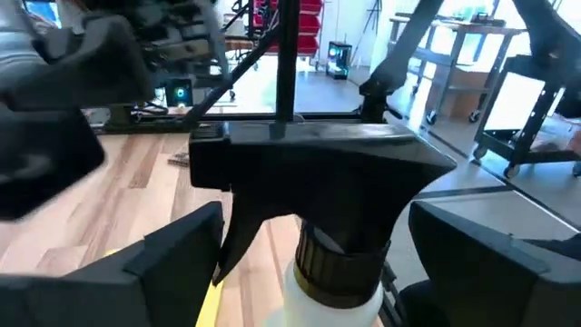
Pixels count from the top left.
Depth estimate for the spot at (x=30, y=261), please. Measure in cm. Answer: 33.9 cm
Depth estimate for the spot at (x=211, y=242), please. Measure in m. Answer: 0.094 m
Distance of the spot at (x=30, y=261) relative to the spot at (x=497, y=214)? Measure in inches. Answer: 91.8 in
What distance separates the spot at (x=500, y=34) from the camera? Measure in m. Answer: 2.999 m
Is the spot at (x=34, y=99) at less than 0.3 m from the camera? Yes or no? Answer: Yes
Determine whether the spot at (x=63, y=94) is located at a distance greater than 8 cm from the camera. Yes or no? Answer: Yes
